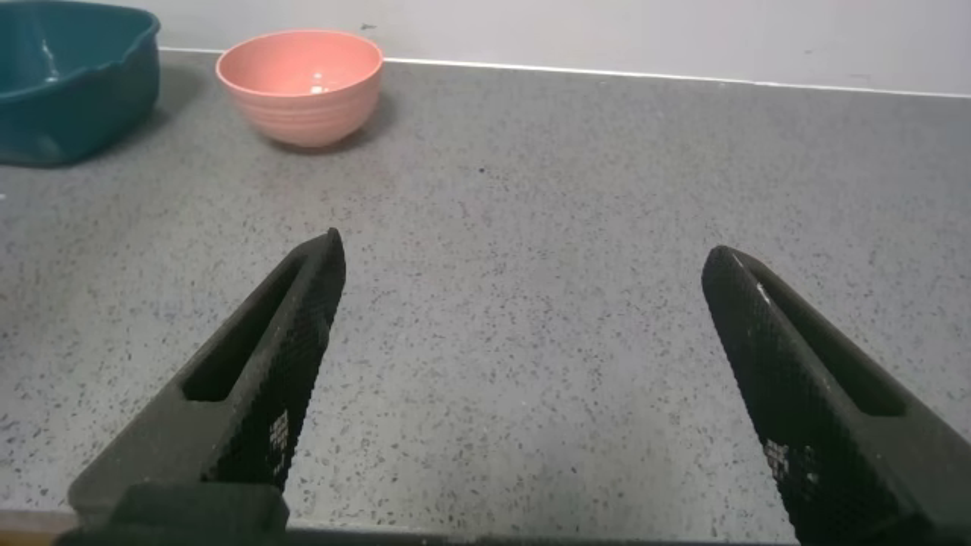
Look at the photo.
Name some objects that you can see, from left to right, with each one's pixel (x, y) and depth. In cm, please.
- teal plastic basin: [76, 78], 40.0 cm
- pink bowl: [302, 88], 51.1 cm

